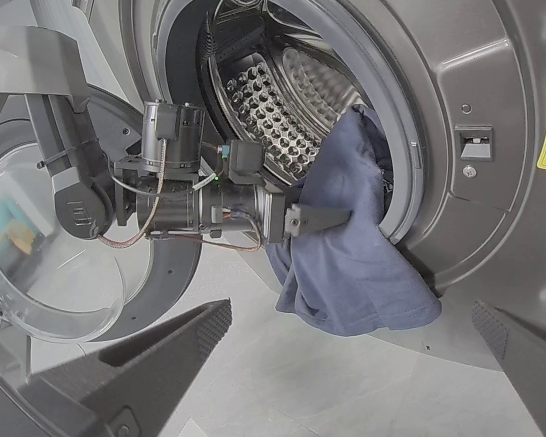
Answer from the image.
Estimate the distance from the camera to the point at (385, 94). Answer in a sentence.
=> From the viewpoint of this photo, the point at (385, 94) is 0.127 m away.
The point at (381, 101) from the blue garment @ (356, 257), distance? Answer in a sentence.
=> The segment joining the point at (381, 101) and the blue garment @ (356, 257) has a length of 0.169 m.
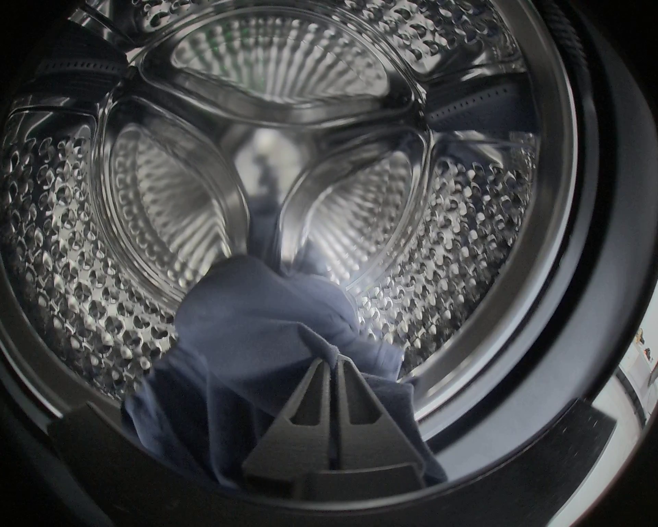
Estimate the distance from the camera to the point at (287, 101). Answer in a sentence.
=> From the viewpoint of this photo, the point at (287, 101) is 0.151 m away.
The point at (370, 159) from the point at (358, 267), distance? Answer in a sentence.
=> The segment joining the point at (370, 159) and the point at (358, 267) has a length of 0.173 m.
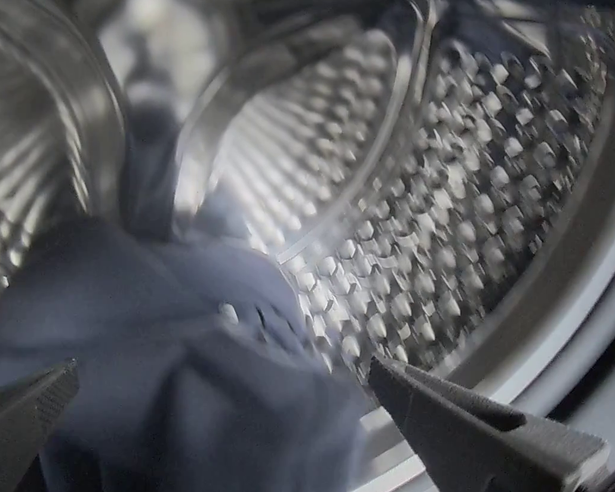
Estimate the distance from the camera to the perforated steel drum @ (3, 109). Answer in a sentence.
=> From the viewpoint of this photo, the perforated steel drum @ (3, 109) is 0.128 m away.
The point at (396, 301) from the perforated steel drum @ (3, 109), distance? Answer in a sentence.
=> The segment joining the point at (396, 301) and the perforated steel drum @ (3, 109) has a length of 0.339 m.
